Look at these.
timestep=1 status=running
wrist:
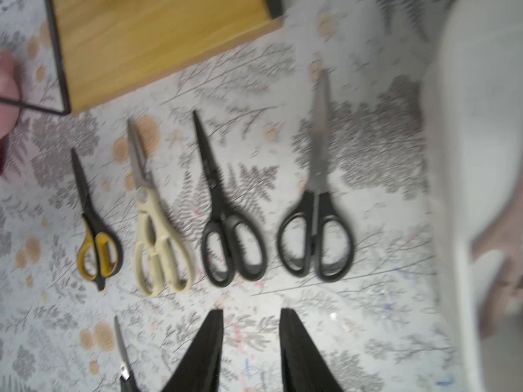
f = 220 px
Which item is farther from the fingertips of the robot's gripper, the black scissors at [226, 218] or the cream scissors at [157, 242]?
cream scissors
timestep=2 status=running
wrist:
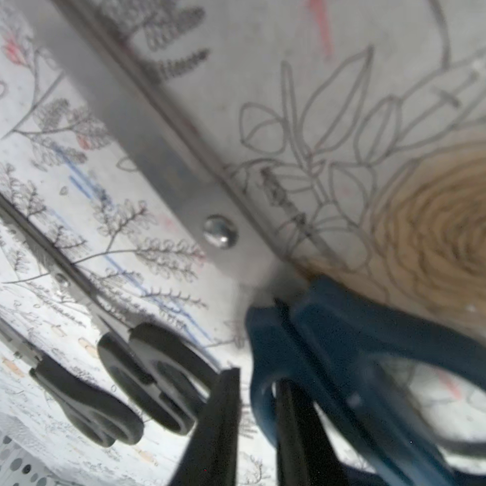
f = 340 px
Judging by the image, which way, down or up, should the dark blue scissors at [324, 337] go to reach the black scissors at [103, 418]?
down
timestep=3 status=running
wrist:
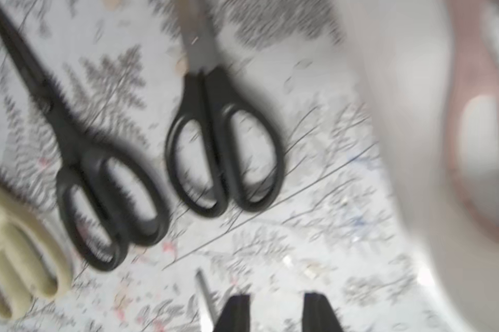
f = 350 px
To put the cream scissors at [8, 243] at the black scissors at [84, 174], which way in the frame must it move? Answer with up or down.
up
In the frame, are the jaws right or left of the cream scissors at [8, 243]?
right
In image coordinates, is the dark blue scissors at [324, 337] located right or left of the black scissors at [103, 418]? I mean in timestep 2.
right
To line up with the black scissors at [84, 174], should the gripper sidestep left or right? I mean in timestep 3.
left
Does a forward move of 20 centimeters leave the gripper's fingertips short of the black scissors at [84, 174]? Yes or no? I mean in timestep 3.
no
